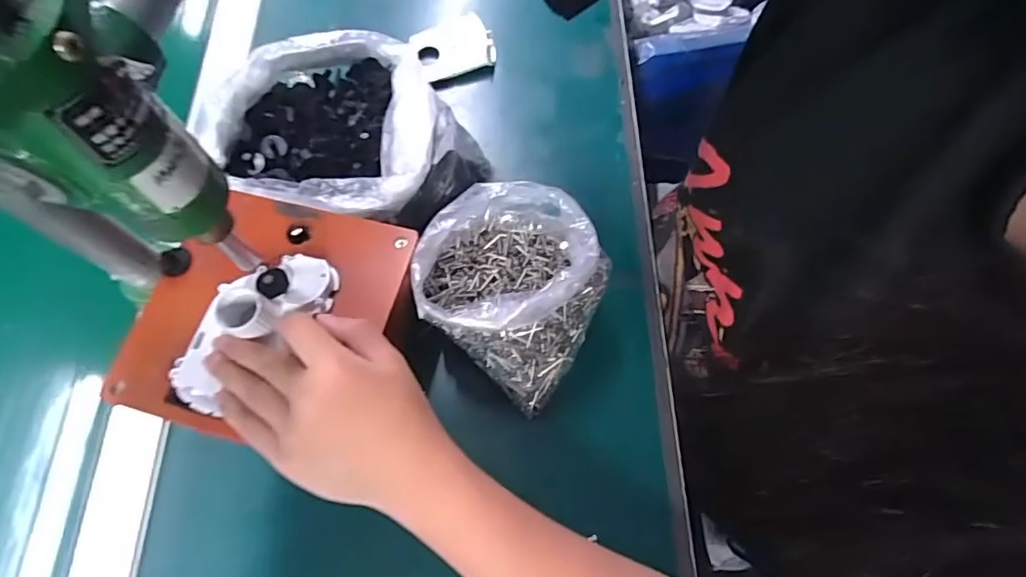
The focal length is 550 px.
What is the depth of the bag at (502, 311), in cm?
36.9
